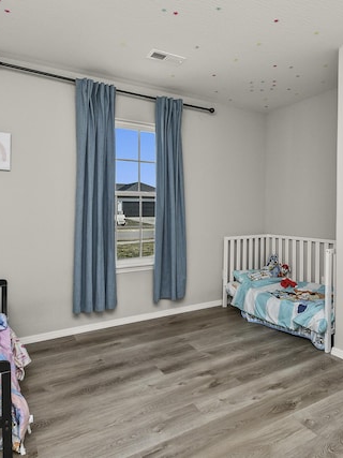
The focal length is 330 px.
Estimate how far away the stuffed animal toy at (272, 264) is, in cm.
398.2
